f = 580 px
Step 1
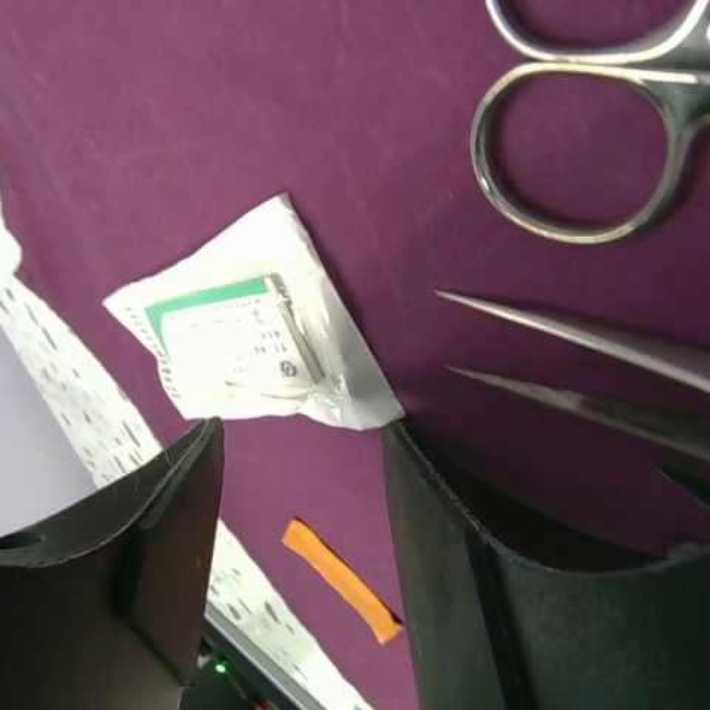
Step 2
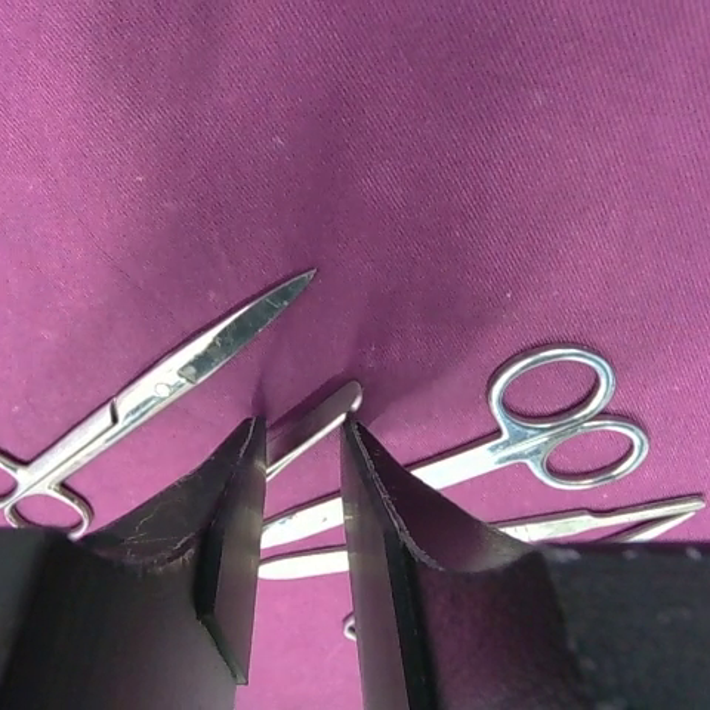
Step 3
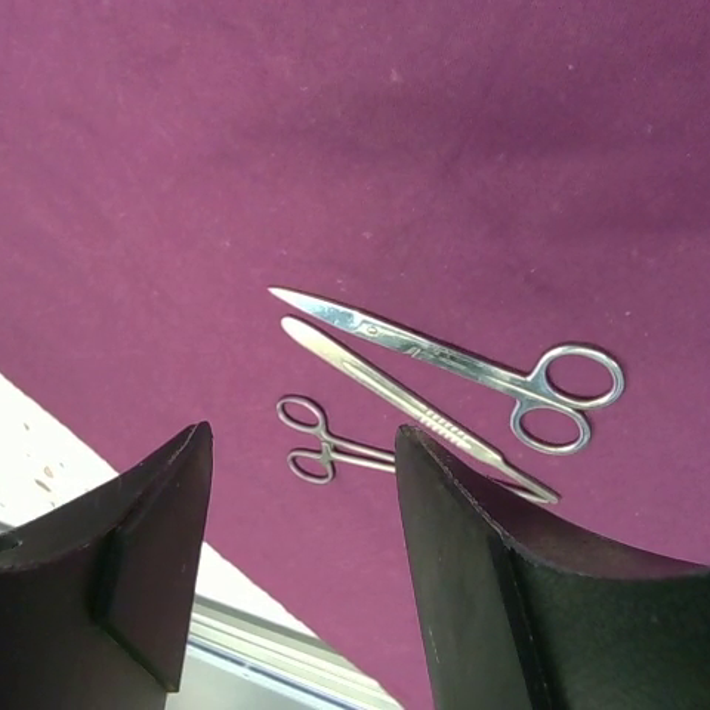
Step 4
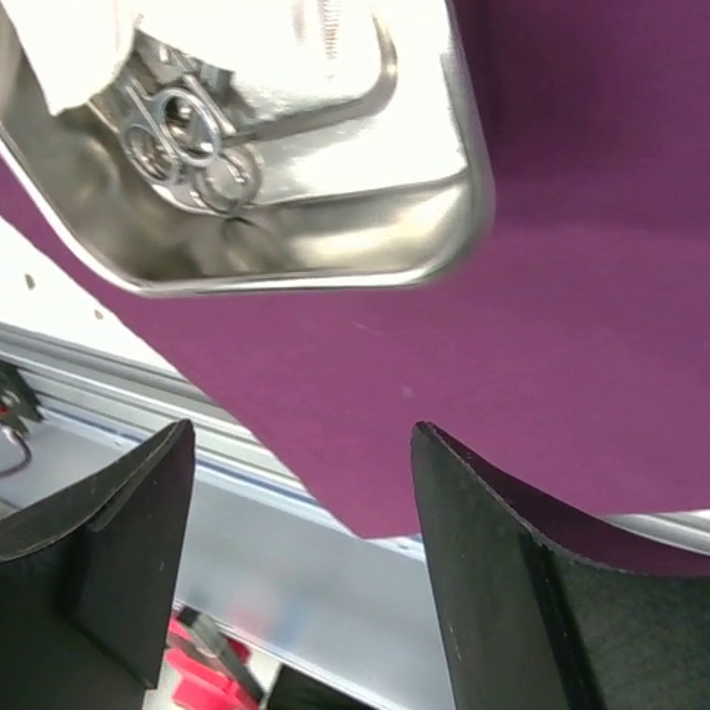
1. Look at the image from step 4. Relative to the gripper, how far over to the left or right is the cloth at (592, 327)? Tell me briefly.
About 9.6 centimetres right, I think.
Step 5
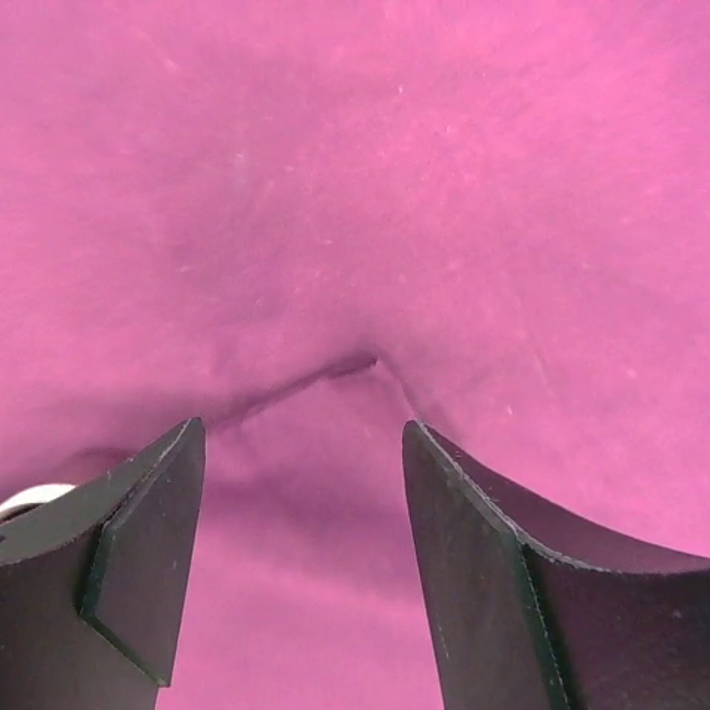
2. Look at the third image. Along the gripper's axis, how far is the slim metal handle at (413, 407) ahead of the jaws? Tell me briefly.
6.1 centimetres ahead.
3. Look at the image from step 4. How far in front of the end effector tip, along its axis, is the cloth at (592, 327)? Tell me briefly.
Around 5.1 centimetres forward.
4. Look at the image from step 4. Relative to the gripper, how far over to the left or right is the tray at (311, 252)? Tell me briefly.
Probably 0.3 centimetres right.
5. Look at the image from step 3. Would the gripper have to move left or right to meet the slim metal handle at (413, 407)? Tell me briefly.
The slim metal handle at (413, 407)? right.
